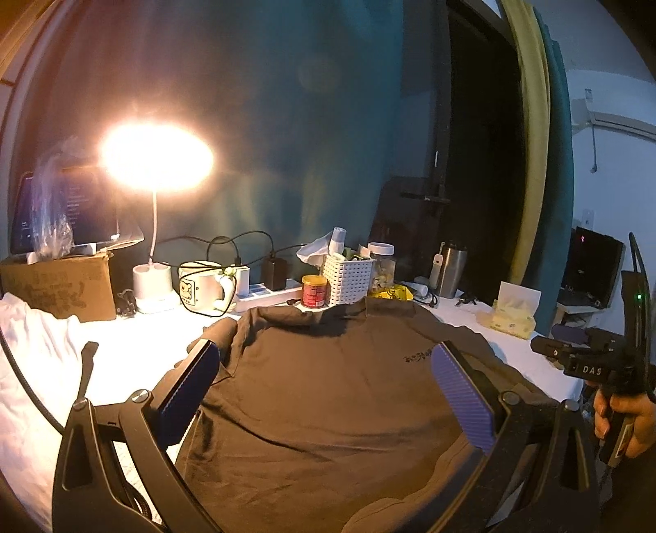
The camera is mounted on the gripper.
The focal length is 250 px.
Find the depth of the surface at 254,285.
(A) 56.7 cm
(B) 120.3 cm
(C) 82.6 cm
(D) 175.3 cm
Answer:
A
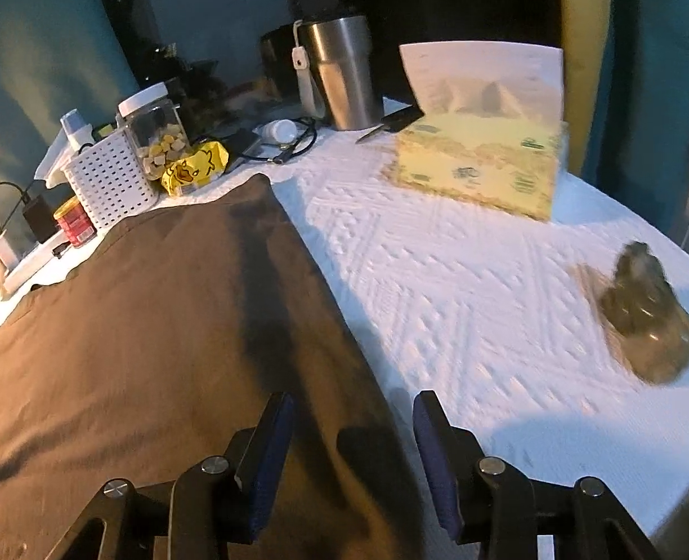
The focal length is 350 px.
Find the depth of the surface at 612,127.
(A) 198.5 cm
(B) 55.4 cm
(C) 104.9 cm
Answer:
B
